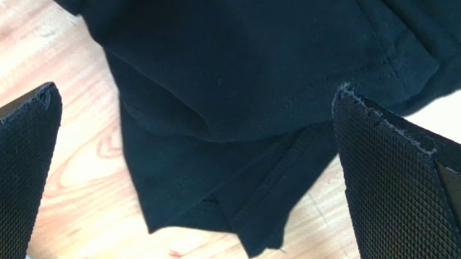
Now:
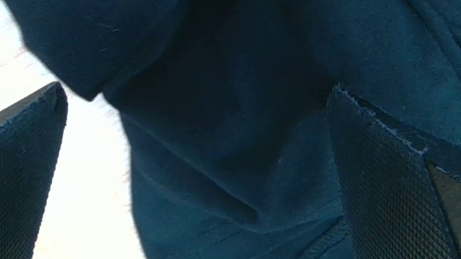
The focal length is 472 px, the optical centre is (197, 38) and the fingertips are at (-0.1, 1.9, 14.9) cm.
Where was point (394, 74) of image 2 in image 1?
out of view
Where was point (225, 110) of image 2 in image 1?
[180, 34]
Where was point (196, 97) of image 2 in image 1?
[160, 26]
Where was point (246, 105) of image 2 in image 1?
[197, 30]
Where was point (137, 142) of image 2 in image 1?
[120, 79]
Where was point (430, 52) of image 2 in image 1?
out of view
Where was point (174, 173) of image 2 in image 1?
[146, 97]
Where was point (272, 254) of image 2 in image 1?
[239, 178]
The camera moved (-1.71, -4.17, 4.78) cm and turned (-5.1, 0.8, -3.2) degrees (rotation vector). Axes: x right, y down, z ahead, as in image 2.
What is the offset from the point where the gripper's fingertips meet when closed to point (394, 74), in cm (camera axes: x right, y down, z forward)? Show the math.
Match in image 1: out of view, so can't triangulate
Depth ~ 13.6 cm
Right of the camera = (x - centre x) * depth / focal length = (394 - 197) * 13.6 / 472 = 5.7 cm
Down from the camera = (y - centre y) * depth / focal length = (74 - 38) * 13.6 / 472 = 1.0 cm
Offset = (right, down, depth) - fingertips = (5.7, 1.0, 13.6) - (-0.1, 1.9, 14.9) = (5.8, -0.9, -1.3) cm
Would the fingertips close on that exact spot? no
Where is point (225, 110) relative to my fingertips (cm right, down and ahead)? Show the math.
Match in image 1: (180, 34)
Lens distortion: small
Without the rotation = (180, 34) rotated by (5.1, -0.8, 3.2) degrees = (175, -9)
Shift in y = -9 - 110 = -119 px
Pixels from centre = -9 - 38 = -47 px
Depth = (focal length * move down - pixels from centre * move ahead) / shift = (472 * (-4.17) - (-47) * 4.78) / (-119) = (-1968.24 - (-224.66)) / (-119) = -1743.58 / (-119) = 14.7 cm
Right of the camera = (x - centre x) * depth / focal length = (225 - 197) * 14.7 / 472 = 0.9 cm
Down from the camera = (y - centre y) * depth / focal length = (110 - 38) * 14.7 / 472 = 2.2 cm
Offset = (right, down, depth) - fingertips = (0.9, 2.2, 14.7) - (-0.1, 1.9, 14.9) = (1.0, 0.3, -0.2) cm
Would the fingertips close on that exact spot? yes
